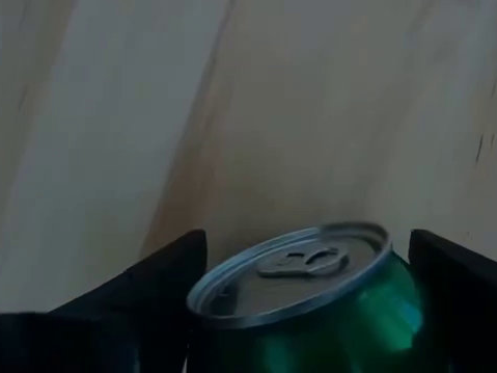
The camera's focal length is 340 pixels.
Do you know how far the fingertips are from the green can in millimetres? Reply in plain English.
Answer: Estimated at 33 mm.
